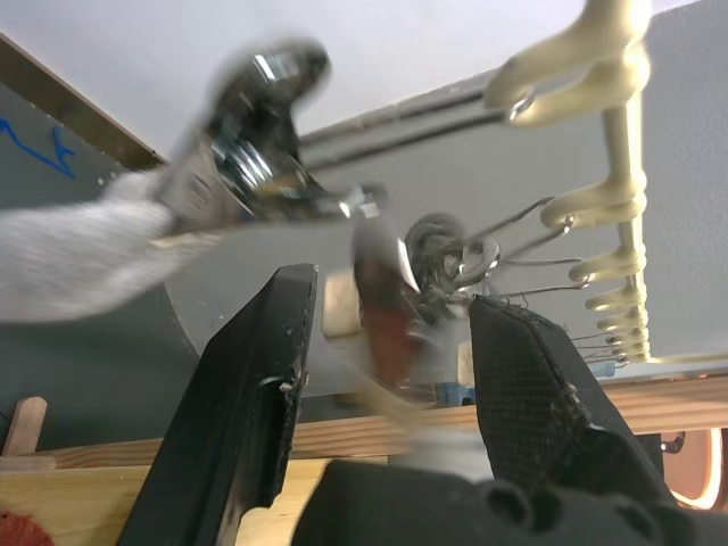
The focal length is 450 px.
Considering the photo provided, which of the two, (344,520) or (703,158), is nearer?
(344,520)

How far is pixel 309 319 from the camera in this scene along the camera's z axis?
8.6 centimetres

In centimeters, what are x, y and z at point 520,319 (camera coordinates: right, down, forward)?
(3.0, 0.9, 8.5)

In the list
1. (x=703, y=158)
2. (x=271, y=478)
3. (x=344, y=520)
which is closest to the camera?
(x=344, y=520)

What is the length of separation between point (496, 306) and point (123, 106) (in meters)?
0.916

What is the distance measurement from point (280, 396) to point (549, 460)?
4.2 cm

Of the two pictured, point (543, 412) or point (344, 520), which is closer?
point (344, 520)

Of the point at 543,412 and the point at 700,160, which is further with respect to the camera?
the point at 700,160

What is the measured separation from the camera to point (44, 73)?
748 mm

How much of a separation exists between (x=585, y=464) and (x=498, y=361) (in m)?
0.027

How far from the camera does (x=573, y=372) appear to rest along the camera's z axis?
0.071 metres

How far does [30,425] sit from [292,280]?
0.801 metres

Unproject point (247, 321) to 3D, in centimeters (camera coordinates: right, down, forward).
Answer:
(-2.0, 0.8, 7.6)

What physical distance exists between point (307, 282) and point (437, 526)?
55 millimetres

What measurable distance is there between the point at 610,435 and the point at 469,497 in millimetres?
28

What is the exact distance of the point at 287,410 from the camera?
0.067 metres

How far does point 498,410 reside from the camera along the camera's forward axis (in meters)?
0.083

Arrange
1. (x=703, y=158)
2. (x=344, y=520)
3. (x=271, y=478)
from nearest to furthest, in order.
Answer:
(x=344, y=520), (x=271, y=478), (x=703, y=158)

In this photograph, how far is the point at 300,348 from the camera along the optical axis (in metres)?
0.073

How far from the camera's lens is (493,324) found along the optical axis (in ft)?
0.302

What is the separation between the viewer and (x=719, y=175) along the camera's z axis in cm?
54.1

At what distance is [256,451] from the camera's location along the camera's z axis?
0.210ft

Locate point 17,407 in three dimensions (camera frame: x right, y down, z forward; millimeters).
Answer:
(-528, 206, 671)
